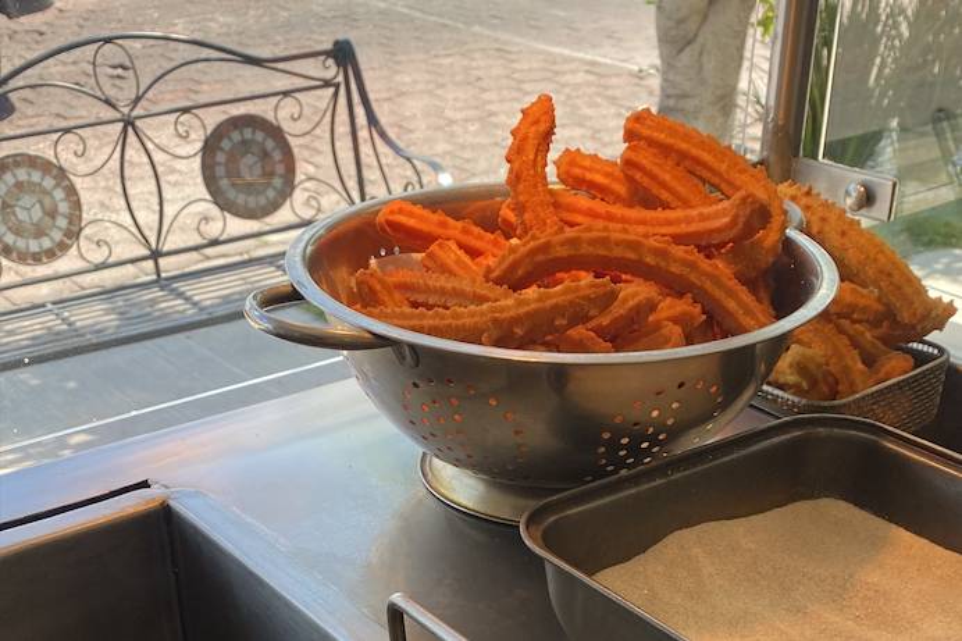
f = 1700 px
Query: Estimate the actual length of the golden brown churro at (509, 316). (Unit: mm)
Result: Around 123 mm, longest side.
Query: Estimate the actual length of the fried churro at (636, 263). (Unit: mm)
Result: Around 143 mm, longest side.
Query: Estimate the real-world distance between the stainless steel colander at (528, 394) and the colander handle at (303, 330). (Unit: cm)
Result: Straight line: 11.7 cm.
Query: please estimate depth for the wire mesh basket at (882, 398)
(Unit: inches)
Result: The depth is 39.3 in.
